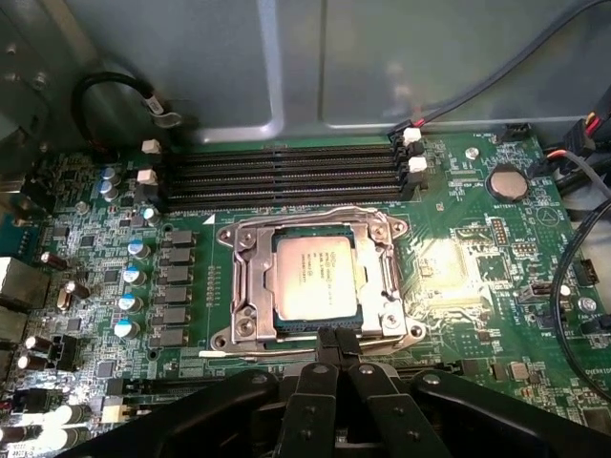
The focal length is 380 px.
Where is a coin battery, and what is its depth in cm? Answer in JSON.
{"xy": [506, 180], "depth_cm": 21.5}
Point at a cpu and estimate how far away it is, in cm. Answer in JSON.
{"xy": [316, 277], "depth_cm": 18.8}
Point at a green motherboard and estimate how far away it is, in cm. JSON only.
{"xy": [459, 316], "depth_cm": 18.7}
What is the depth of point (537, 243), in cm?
20.4
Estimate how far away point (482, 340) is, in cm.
18.1
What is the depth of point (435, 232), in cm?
20.7
